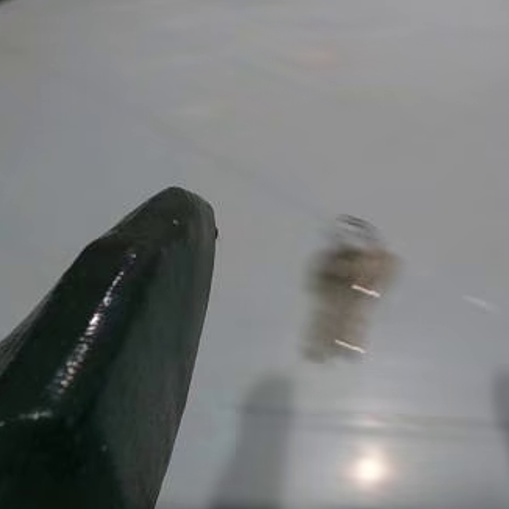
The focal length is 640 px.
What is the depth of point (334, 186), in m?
0.336
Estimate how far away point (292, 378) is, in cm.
21.4
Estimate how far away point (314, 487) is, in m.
0.175
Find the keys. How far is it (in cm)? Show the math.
Pixel: (348, 300)
Opposite edges: (309, 278), (373, 304)
Apparent size = √((373 - 309)² + (304 - 278)²) = 69 px
Actual size ≈ 2.9 cm
Depth = focal length · actual size / apparent size = 640 · 2.9 / 69 = 26.9 cm
